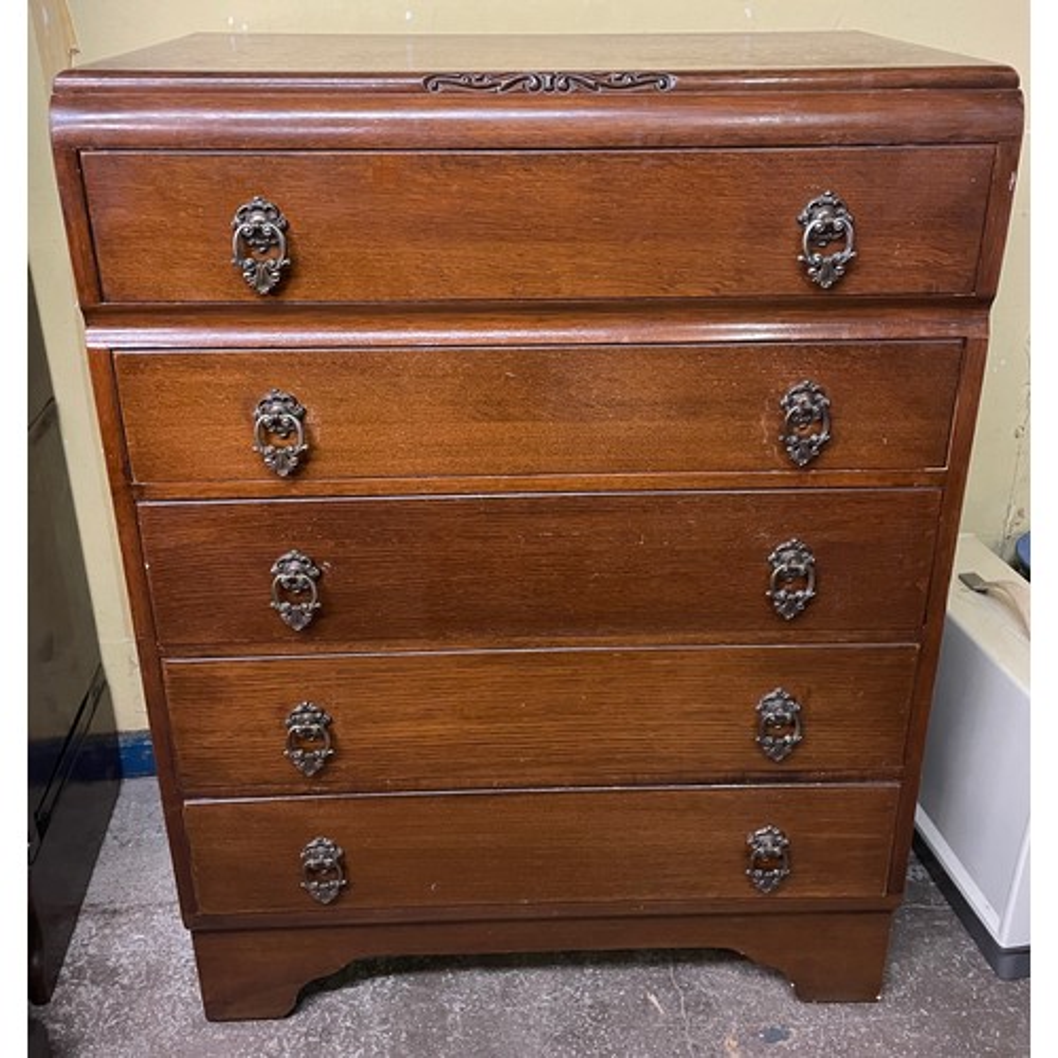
the depth at the spot at column 58, row 297? Measure in m. Leave out the unit.
1.98
the depth at the wooden chest of drawers @ column 536, row 475? Measure in m. Leave out the unit.
1.61
the depth at the top drawer? Measure in m. Leave out the unit.
1.51
the depth at the white appliance? Measure in m. Leave out the unit.
1.92
the depth at the spot at column 367, row 411? Measure in m. Leave out the unit.
1.57
the depth at the spot at column 47, row 375? Measure in m. Leave out the unit.
1.99
Estimate the camera's range to the spot at column 210, row 445. Measure in m. Leave out the unit.
1.58
What distance is there between the top drawer @ column 532, row 223 and the white appliance @ column 980, row 758? Measure in m. Leave out the unit.
0.81
